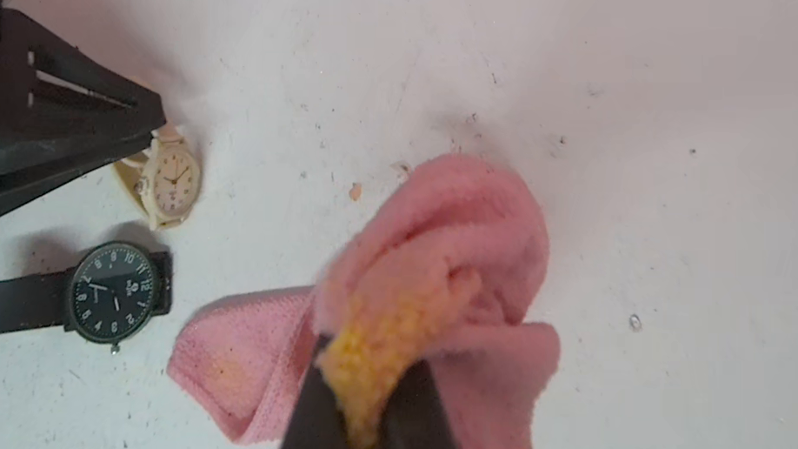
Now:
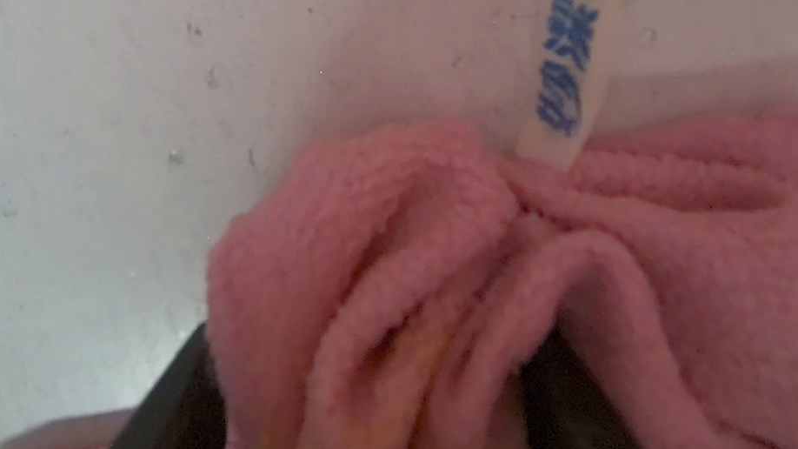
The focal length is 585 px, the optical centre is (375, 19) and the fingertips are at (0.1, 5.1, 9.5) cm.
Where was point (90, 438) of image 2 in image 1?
[241, 301]
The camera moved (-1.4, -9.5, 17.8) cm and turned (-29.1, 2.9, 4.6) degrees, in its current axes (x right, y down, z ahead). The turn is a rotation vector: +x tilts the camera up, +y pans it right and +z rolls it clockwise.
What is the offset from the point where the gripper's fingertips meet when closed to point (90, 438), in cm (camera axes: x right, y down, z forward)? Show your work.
Same point in image 1: (241, 301)
Lens distortion: small
Without the rotation = (241, 301) rotated by (29.1, -2.9, -4.6) degrees = (234, -4)
Disparity in y = -4 − 438 = -442 px
Pixels from centre = -4 − 19 = -23 px
Depth = (focal length × move down − pixels from centre × move ahead) ÷ disparity = (585 × (-9.5) − (-23) × 17.8) ÷ (-442) = (-5557.5 − (-409.4)) ÷ (-442) = -5148.1 ÷ (-442) = 11.6 cm
Right of the camera ≈ -5.7 cm
Down from the camera ≈ 7.7 cm
From the fingertips = (right, down, depth) − fingertips = (-5.7, 7.7, 11.6) − (0.1, 5.1, 9.5) = (-5.8, 2.6, 2.1) cm
Would closing now pinch that exact spot? no
